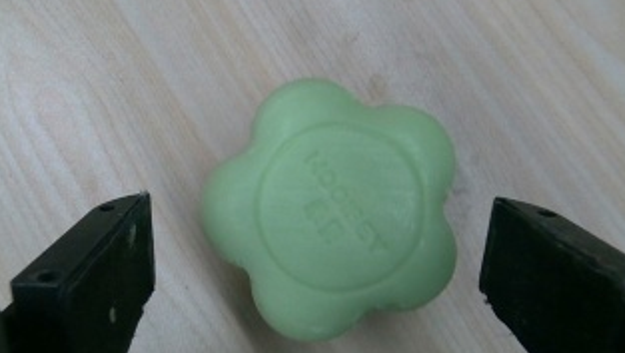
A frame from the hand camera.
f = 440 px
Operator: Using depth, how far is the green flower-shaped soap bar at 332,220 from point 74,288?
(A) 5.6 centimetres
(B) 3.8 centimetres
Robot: (A)
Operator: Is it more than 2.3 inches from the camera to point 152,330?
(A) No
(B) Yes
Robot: (B)
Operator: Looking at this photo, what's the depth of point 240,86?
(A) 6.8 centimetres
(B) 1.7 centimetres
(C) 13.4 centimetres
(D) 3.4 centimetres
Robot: (C)
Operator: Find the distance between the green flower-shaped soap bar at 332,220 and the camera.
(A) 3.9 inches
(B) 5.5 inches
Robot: (A)
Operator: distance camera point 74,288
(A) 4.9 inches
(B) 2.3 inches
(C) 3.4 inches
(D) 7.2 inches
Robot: (B)
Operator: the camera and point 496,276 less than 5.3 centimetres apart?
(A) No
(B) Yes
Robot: (A)
